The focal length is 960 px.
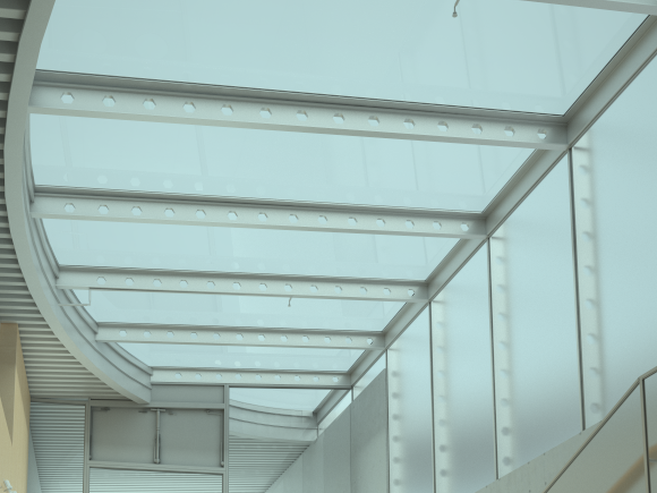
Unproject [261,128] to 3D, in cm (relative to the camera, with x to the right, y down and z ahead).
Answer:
(-54, -87, 835)

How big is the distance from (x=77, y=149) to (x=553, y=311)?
4316mm

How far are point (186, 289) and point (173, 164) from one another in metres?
2.32

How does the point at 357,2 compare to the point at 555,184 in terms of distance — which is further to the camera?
the point at 555,184

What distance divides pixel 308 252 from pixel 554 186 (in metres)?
2.96

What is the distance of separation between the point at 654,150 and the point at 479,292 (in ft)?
10.4

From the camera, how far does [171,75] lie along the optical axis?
26.4 feet

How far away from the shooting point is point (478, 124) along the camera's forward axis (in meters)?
8.86

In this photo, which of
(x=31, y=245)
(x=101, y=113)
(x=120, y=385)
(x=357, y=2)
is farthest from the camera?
(x=120, y=385)

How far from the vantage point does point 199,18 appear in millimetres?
7508

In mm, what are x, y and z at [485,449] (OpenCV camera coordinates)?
(1602, 1971, 9712)

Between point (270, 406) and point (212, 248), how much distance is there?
4341 mm

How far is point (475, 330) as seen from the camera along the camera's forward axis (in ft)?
34.3

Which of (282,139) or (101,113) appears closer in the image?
(101,113)

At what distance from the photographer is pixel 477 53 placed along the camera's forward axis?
8.12 meters

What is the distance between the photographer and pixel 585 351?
809 centimetres

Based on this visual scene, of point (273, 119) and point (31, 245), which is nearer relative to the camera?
point (273, 119)

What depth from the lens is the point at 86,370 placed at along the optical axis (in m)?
12.7

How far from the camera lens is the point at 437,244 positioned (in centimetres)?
1110

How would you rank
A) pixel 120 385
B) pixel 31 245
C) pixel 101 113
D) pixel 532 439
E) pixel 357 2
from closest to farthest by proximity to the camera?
pixel 357 2
pixel 101 113
pixel 532 439
pixel 31 245
pixel 120 385

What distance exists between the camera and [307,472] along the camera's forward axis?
558 inches

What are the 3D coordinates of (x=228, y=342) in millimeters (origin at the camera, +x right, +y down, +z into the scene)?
(-1312, 1209, 12908)

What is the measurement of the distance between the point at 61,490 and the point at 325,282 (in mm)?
4889
